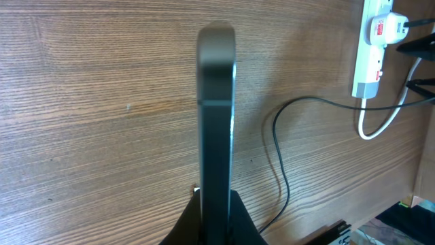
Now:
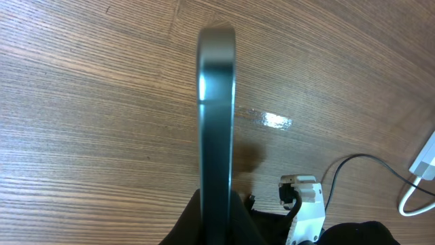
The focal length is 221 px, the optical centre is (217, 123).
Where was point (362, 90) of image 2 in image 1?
[261, 37]
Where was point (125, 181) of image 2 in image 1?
[35, 235]
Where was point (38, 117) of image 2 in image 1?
out of view
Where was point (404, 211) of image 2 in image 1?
[367, 135]
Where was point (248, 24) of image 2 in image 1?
[87, 17]
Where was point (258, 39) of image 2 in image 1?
[109, 27]
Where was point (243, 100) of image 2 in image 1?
[129, 97]
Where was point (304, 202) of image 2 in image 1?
hidden
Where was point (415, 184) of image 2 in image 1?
[363, 106]
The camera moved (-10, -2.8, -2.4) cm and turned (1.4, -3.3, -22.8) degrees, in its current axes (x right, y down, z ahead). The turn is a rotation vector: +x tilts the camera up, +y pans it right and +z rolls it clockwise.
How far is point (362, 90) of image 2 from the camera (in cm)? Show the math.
Match in image 1: (261, 37)
Lens distortion: small
Without the rotation = (261, 37) rotated by (-1.4, 3.3, 22.8) degrees = (303, 68)
Parallax in x = 303 − 362 = -59 px
Pixels from centre = 303 − 217 = 86 px
Depth = (focal length × move right − pixels from centre × move ahead) ÷ parallax = (221 × (-10) − 86 × (-2.4)) ÷ (-59) = (-2210 − (-206.4)) ÷ (-59) = -2003.6 ÷ (-59) = 34.0 cm
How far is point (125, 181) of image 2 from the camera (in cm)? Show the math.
Match in image 1: (35, 235)
Lens distortion: small
Without the rotation = (35, 235) rotated by (-1.4, 3.3, 22.8) degrees = (25, 162)
Parallax in x = 25 − 125 = -100 px
Pixels from centre = 25 − 217 = -192 px
Depth = (focal length × move right − pixels from centre × move ahead) ÷ parallax = (221 × (-10) − (-192) × (-2.4)) ÷ (-100) = (-2210 − 460.8) ÷ (-100) = -2670.8 ÷ (-100) = 26.7 cm
